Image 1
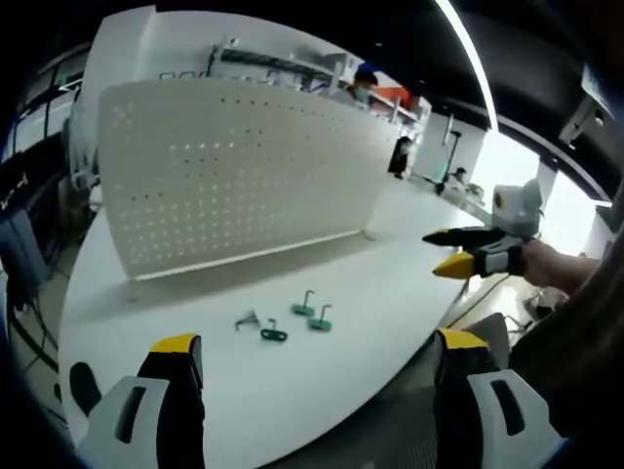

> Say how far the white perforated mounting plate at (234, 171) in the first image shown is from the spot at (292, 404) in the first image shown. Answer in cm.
38.6 centimeters
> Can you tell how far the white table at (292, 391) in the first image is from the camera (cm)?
23.8 centimeters
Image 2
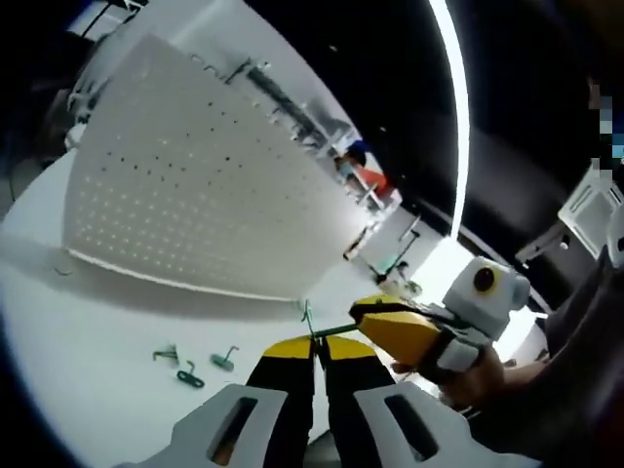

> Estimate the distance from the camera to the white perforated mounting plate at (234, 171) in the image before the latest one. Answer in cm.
33.8 centimeters
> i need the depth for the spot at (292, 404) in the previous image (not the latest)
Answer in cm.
22.0 centimeters
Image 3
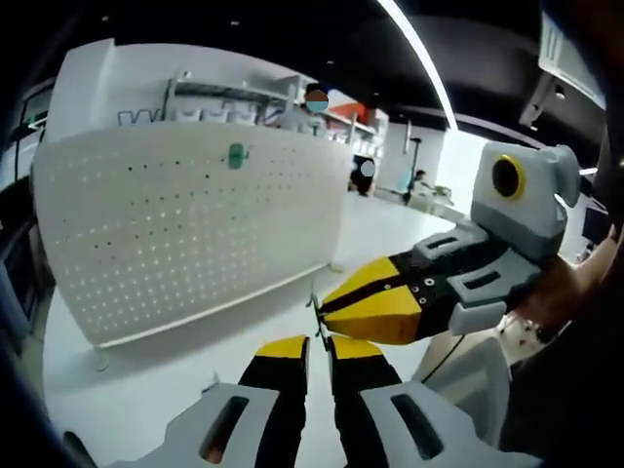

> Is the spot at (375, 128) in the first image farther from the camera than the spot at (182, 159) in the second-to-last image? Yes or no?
yes
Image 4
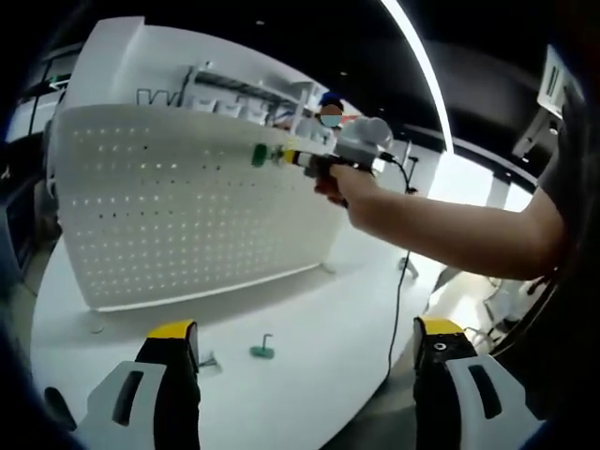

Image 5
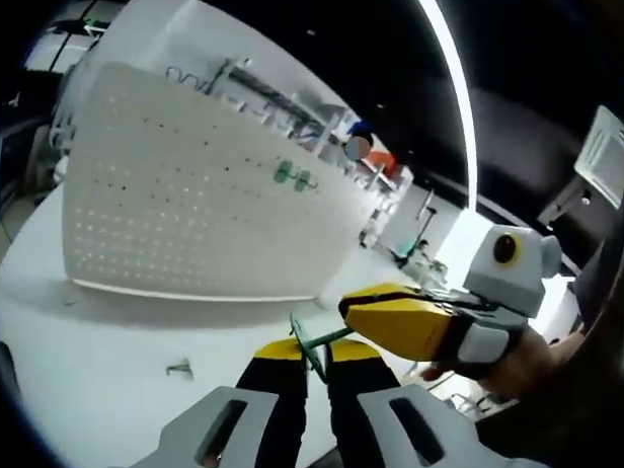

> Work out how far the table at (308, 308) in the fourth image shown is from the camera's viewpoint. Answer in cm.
46.3 centimeters
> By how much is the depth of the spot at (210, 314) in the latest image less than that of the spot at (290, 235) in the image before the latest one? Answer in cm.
11.7 centimeters
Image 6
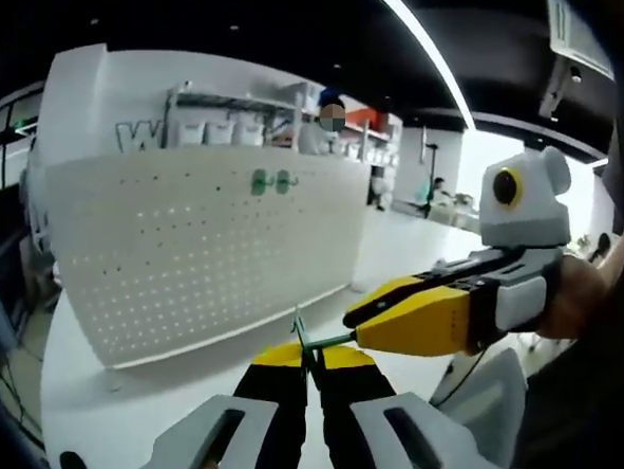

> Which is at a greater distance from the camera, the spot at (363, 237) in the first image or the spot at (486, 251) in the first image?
the spot at (363, 237) in the first image
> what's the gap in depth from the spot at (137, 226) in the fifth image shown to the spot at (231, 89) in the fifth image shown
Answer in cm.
178.4 centimeters
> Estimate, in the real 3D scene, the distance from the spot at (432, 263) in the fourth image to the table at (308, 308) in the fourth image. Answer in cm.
94.1 centimeters
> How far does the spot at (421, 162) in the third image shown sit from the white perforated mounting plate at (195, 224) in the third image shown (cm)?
550.6 centimeters
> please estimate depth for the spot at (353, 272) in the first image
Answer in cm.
50.6 centimeters
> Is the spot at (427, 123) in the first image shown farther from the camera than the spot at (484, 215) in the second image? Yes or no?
yes
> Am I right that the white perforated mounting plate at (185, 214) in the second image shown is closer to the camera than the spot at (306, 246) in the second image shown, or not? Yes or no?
yes
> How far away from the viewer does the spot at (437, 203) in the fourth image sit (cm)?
19.4 centimeters
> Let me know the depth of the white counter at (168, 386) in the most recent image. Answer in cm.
26.4 centimeters
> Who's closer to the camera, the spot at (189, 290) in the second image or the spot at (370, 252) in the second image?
the spot at (189, 290) in the second image
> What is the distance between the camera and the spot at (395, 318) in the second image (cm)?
9.4 centimeters
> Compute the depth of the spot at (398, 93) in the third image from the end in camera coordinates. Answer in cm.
273.9 centimeters
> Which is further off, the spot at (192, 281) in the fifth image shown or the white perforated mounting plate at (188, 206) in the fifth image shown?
the spot at (192, 281) in the fifth image shown
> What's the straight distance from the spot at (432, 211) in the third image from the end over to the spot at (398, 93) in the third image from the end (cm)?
391.7 centimeters
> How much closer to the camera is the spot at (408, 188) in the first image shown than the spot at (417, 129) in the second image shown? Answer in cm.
103.7 centimeters
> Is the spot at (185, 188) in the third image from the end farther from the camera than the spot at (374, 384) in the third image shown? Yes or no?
yes
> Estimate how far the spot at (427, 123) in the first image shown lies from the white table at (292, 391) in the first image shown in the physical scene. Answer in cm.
584.3 centimeters
